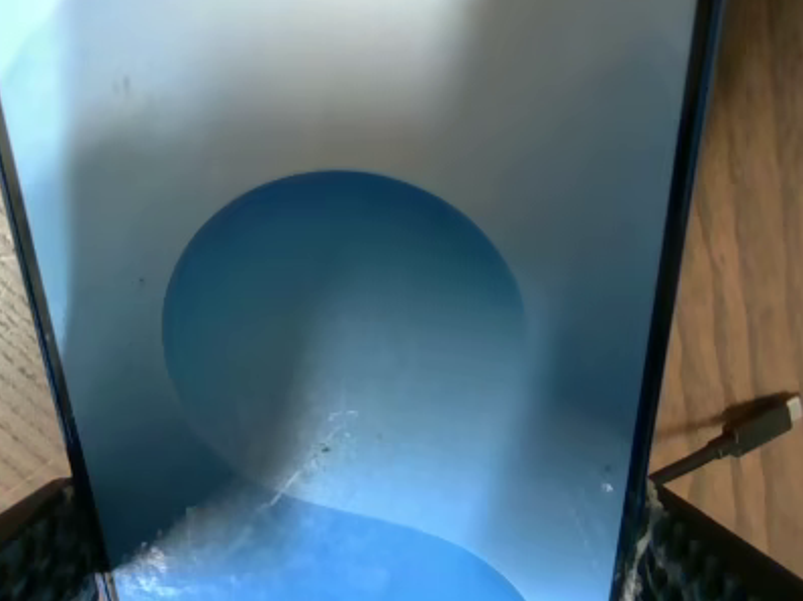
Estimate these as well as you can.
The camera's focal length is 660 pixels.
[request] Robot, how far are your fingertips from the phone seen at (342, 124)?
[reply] The gap is 0.058m.
